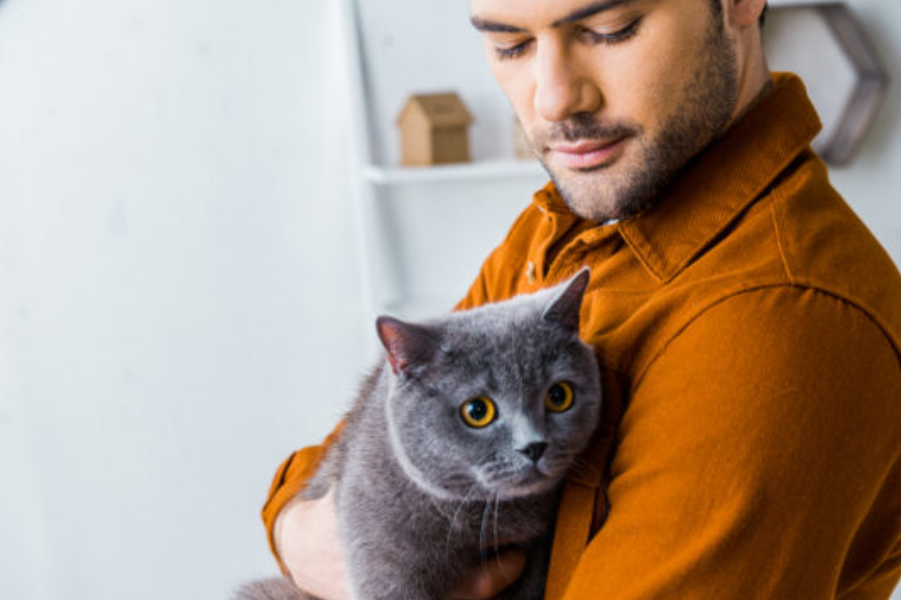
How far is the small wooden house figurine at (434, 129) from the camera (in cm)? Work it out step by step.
Edge pixels: (434, 92), (434, 166)
Real size: about 15.7 cm
Size in the image = 166 - 92 = 74 px
Focal length: about 1310 px
Distance from the camera = focal length * real size / size in the image = 1310 * 15.7 / 74 = 277.9 cm
